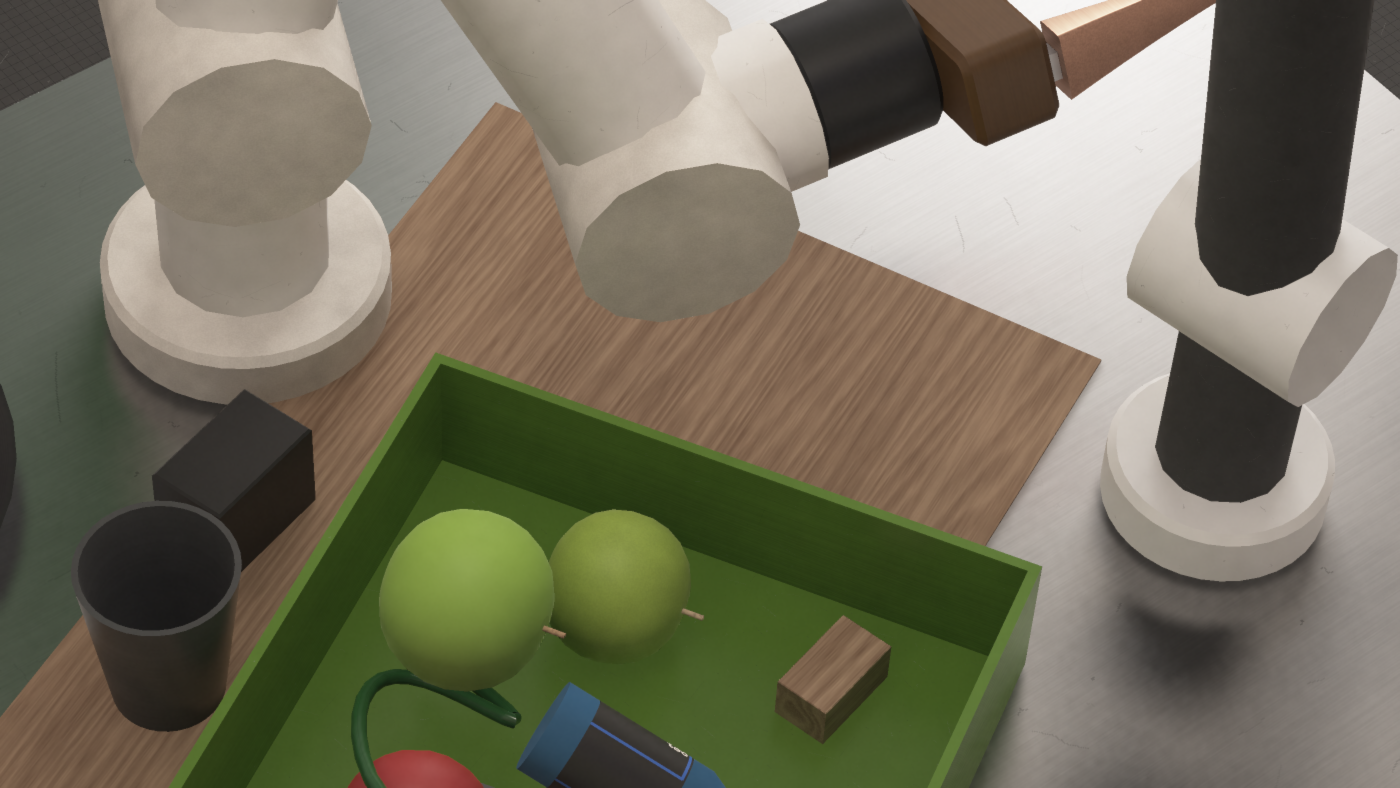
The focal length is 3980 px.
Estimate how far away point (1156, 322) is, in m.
1.982
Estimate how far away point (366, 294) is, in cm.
192.4
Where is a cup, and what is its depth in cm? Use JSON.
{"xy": [155, 591], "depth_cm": 180.6}
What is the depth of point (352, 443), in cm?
191.0
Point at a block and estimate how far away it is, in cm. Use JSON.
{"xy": [832, 679], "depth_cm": 179.9}
